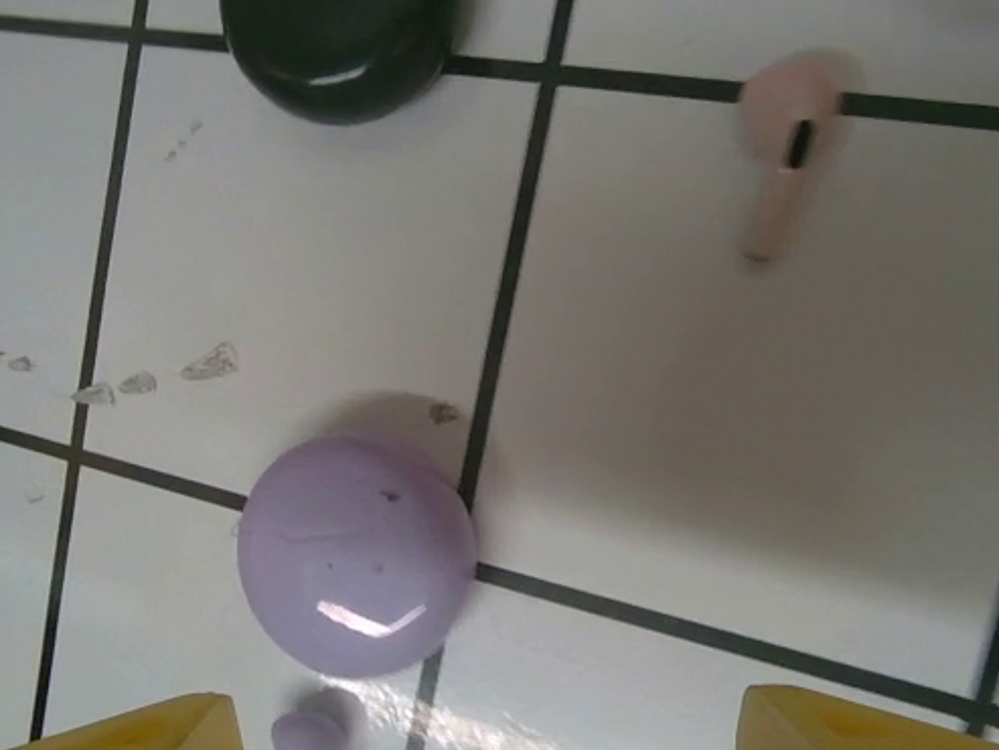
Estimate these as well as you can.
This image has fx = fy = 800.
The width of the round lilac case at (359, 556) is 4.8 cm.
The distance between the lens and the black case at (339, 25) is 15.0 cm.
From the viewpoint of this photo, the round lilac case at (359, 556) is 15.0 cm away.
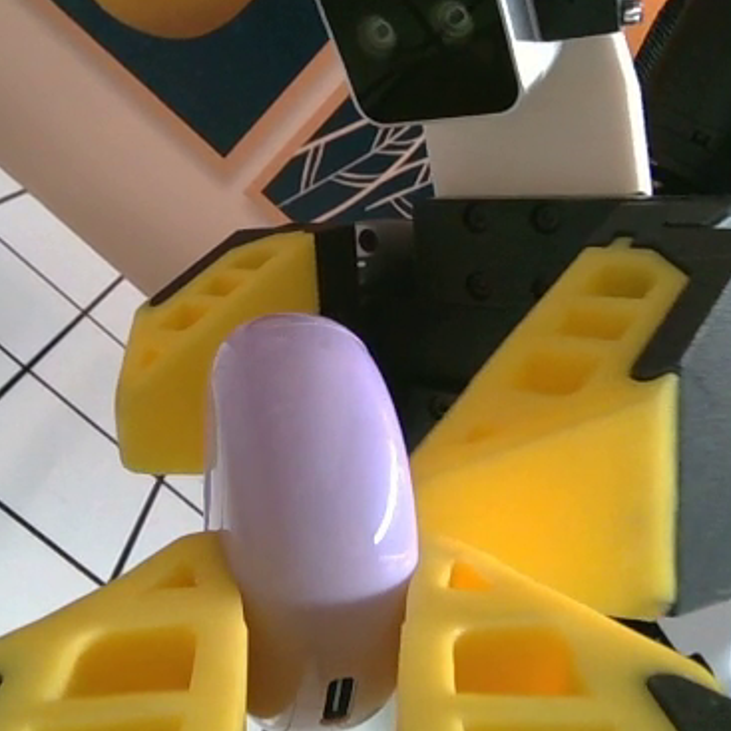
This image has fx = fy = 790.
The width of the lilac case at (315, 502) is 2.0 cm.
The distance between the lens and the lilac case at (315, 502) is 7.7 cm.
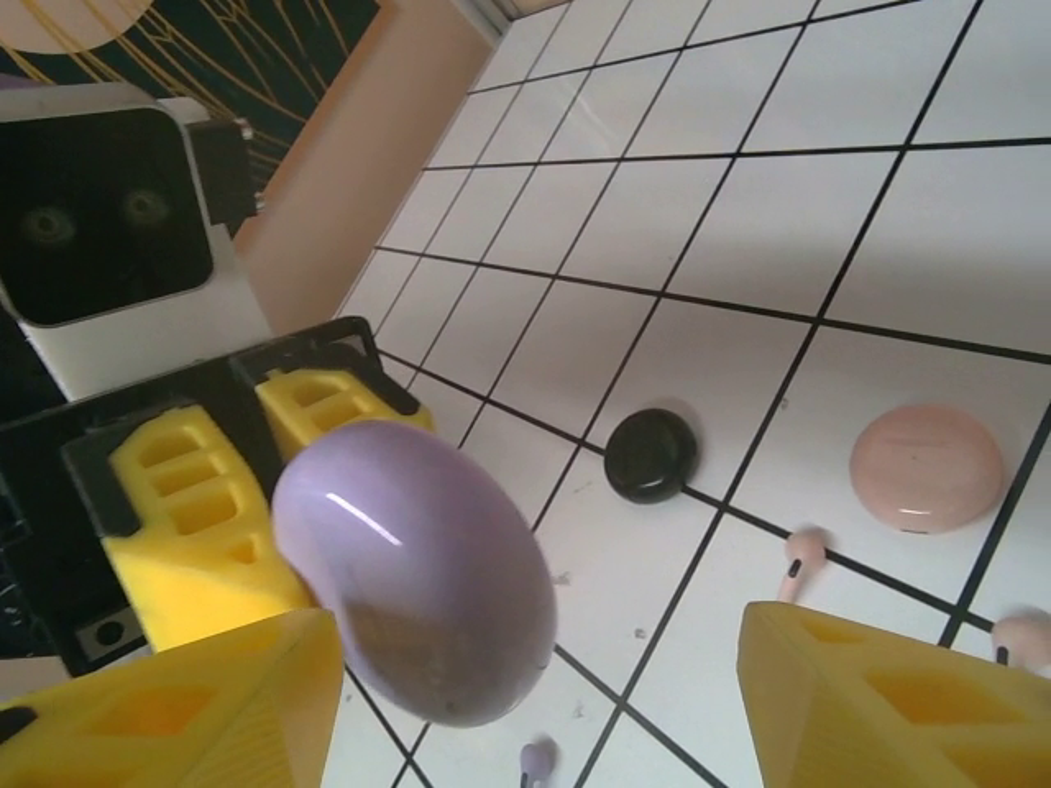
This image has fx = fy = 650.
The width of the black case at (652, 455) is 4.7 cm.
The distance between the lens and the pink case at (923, 468) is 23.3 cm.
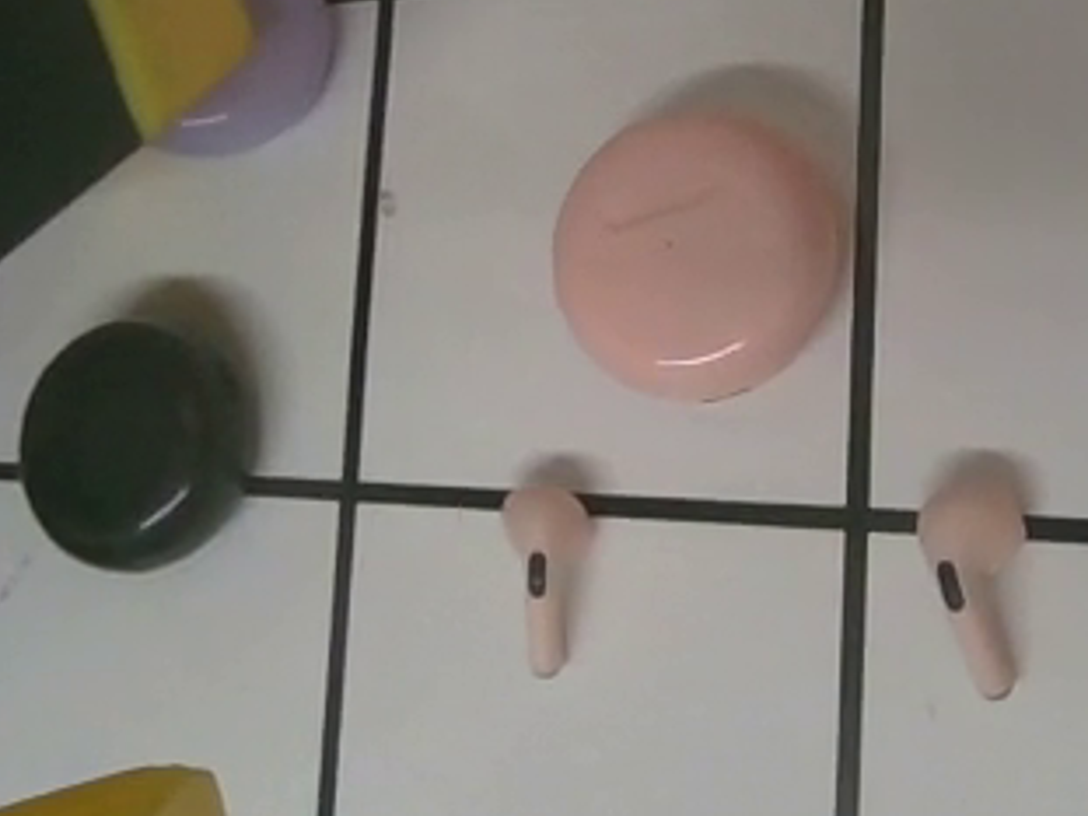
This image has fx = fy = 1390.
The width of the pink case at (697, 264) is 4.9 cm.
The distance between the lens and the pink case at (697, 264) is 22.5 cm.
